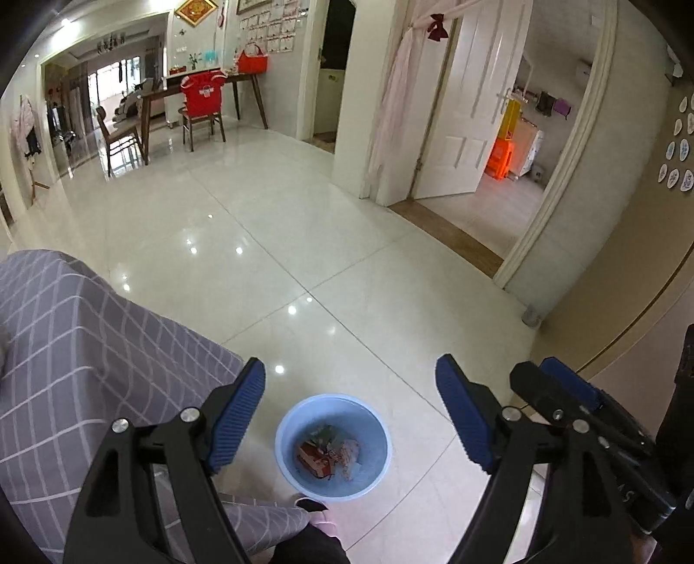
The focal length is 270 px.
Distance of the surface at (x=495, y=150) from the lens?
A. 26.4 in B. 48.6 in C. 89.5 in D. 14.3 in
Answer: C
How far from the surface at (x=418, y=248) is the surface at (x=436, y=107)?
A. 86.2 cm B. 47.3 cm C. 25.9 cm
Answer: A
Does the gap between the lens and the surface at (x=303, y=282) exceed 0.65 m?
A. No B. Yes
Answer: B
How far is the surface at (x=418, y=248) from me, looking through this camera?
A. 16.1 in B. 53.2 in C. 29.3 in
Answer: B
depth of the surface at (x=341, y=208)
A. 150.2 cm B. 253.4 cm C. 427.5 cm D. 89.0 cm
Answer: A
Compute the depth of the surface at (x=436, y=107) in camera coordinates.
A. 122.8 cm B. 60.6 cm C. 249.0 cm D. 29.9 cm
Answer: A
